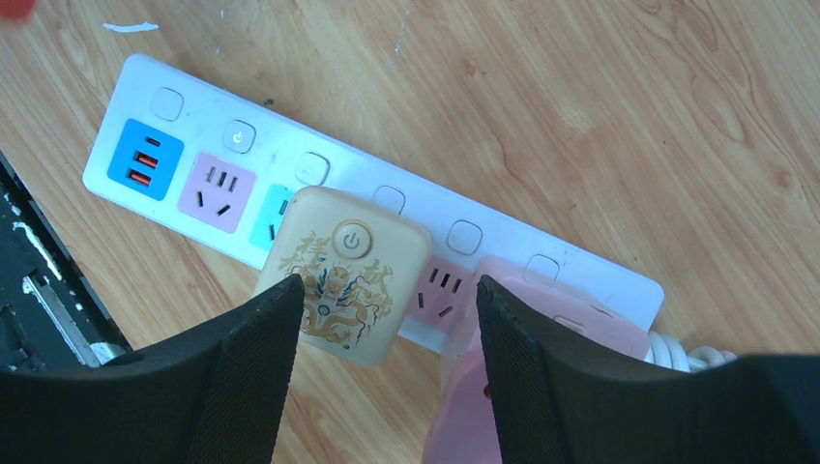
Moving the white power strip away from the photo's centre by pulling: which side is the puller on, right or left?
Left.
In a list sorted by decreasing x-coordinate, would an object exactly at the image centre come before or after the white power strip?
Before.
